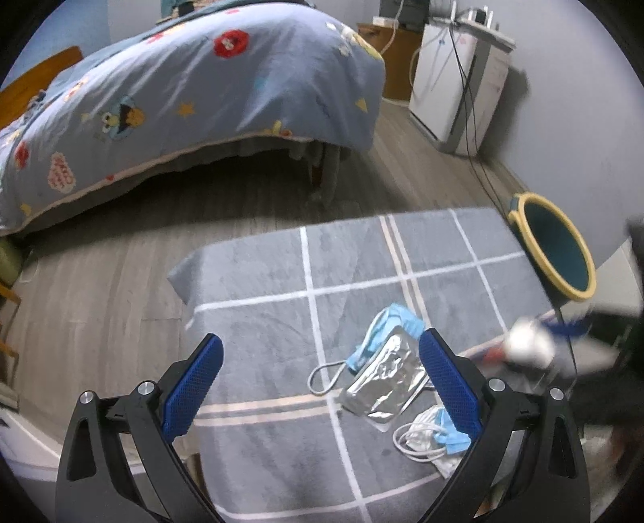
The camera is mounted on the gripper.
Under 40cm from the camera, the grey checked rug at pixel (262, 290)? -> yes
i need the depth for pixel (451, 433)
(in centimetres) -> 17.2cm
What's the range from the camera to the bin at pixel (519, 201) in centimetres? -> 36.2cm
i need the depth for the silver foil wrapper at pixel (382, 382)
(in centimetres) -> 21.6cm
